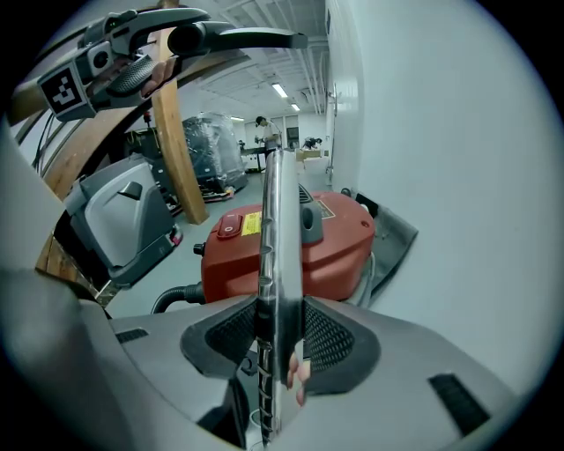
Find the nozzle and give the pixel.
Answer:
(239, 38)

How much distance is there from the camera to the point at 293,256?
0.101 m

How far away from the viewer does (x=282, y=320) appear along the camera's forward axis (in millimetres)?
85

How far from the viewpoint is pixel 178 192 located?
38.09 inches

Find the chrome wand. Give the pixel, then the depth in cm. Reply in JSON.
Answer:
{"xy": [280, 256], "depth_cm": 9.9}

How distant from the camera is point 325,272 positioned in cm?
12.8

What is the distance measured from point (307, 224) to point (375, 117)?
1.525ft

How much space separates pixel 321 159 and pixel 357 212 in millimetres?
3713

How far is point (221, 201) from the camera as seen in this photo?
1627 mm

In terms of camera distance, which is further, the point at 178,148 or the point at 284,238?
the point at 178,148

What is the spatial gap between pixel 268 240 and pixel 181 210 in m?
1.914

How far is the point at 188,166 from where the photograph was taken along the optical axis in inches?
36.50

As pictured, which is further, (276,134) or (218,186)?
(276,134)

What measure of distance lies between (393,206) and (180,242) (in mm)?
1303

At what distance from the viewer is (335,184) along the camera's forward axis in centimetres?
121.4

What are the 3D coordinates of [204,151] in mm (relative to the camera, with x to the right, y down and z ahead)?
(-899, -877, 1295)

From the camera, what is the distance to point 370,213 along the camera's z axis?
0.262m

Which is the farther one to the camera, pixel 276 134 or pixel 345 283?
pixel 276 134

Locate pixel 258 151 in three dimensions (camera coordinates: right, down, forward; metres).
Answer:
(-0.553, -1.864, 2.958)
